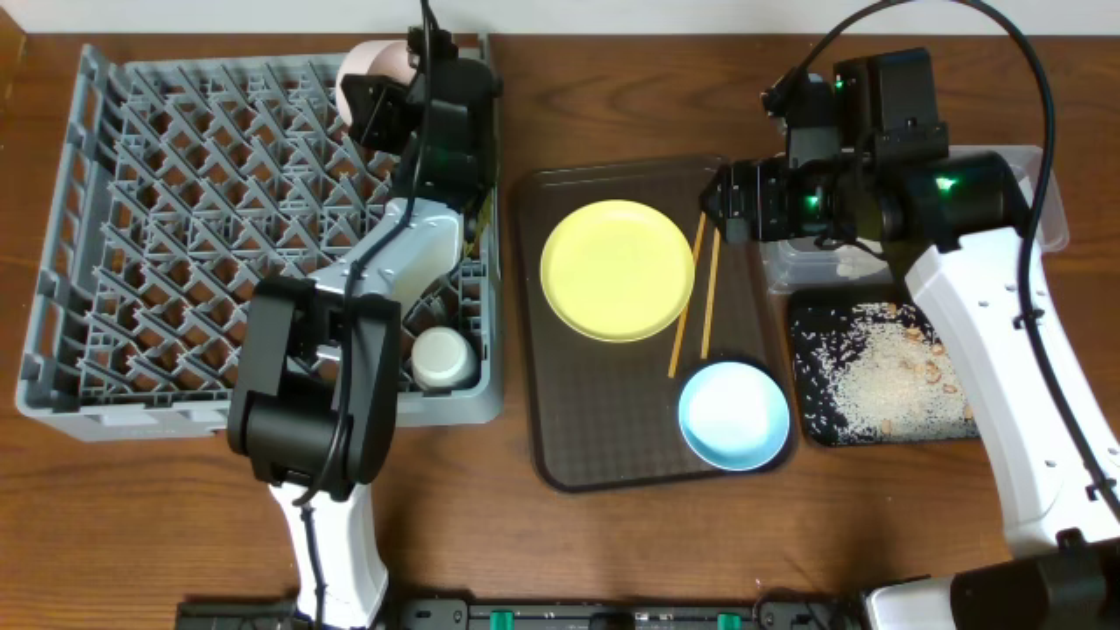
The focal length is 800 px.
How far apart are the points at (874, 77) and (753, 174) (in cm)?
12.9
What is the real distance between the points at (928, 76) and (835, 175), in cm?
9.7
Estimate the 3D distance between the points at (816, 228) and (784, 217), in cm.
2.9
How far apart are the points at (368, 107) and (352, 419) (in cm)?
44.1
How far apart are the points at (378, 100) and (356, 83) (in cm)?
9.0
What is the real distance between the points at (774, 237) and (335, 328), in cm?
35.0
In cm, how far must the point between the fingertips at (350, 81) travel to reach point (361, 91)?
1.7
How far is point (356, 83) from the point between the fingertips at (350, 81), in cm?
1.9
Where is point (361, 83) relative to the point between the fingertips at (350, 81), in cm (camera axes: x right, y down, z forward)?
1.6, 0.8, -2.1
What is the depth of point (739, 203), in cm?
65.4
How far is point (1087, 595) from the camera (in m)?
0.394
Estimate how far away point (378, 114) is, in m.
0.764
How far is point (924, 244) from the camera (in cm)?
47.5
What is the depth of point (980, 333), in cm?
45.4
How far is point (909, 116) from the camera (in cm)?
53.0
